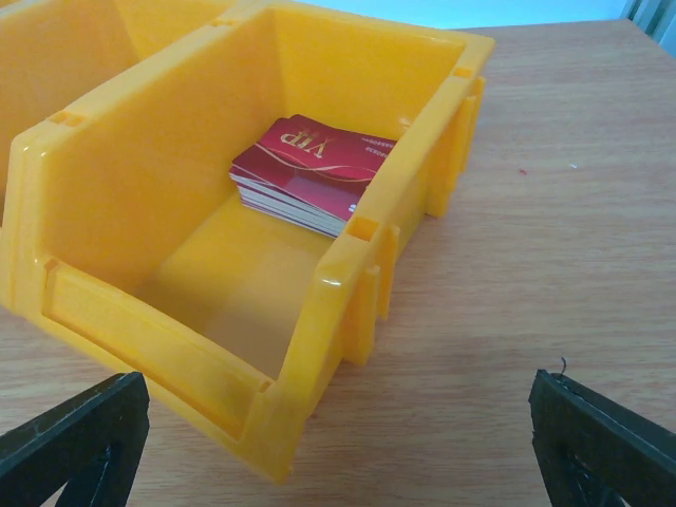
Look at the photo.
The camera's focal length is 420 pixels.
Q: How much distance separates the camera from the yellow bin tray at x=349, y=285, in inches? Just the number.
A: 4.1
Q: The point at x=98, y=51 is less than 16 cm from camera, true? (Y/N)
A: N
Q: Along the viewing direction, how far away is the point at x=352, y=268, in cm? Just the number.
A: 10.4
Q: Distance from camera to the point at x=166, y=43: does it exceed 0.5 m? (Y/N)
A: N
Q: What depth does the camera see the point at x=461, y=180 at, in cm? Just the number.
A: 23.6
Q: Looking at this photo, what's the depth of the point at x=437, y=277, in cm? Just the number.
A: 19.3
